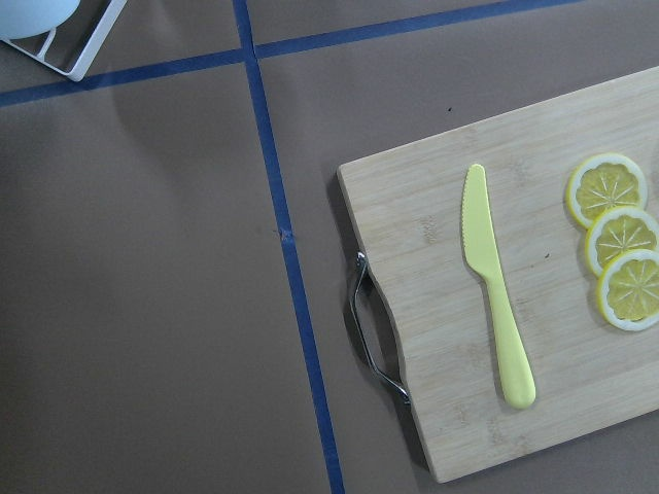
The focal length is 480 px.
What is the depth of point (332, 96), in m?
0.352
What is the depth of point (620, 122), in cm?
34.8
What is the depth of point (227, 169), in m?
0.348
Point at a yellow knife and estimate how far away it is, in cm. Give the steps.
Position in the image: (479, 242)
Edges: (466, 176), (520, 408)
Size in the image = √((520 - 466)² + (408 - 176)²) = 238 px
Physical size ≈ 16.9 cm
Distance from the camera = focal length · physical size / size in the image = 480 · 16.9 / 238 = 34.1 cm
